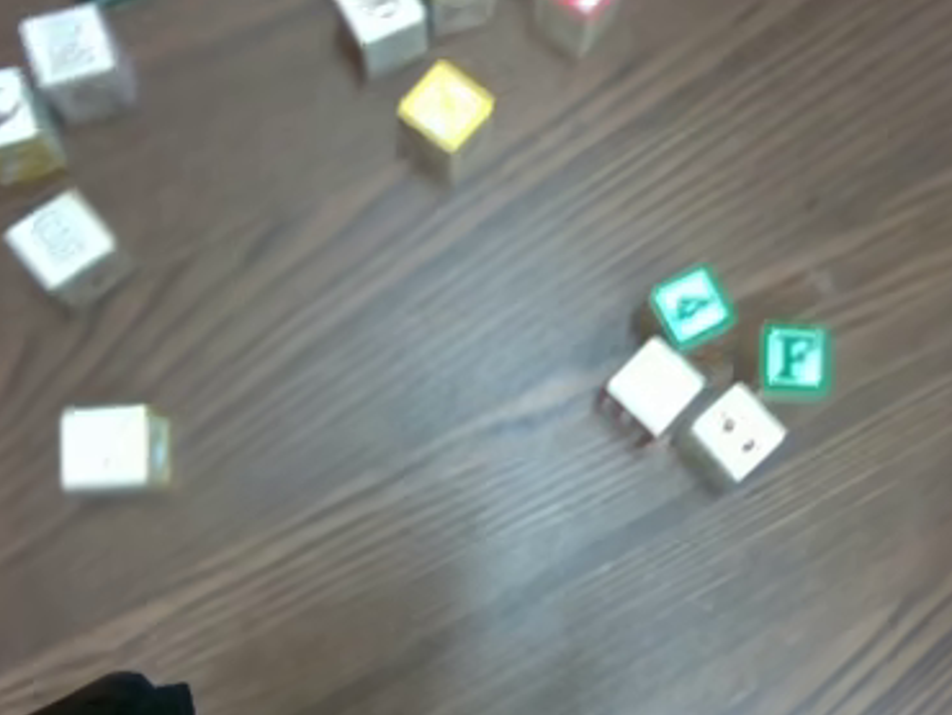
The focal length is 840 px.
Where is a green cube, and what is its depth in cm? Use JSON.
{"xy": [690, 302], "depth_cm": 35.3}
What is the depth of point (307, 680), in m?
0.341
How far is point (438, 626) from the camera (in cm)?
35.0
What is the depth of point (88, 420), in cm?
31.4
